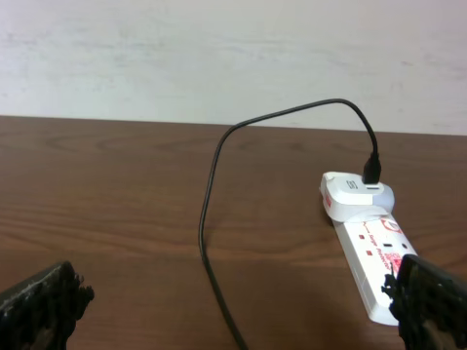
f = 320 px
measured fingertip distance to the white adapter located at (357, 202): 26.8 centimeters
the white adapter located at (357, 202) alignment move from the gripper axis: right 13.1 centimeters, down 9.3 centimeters
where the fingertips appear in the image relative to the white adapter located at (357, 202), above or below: below
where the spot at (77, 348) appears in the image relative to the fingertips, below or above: below
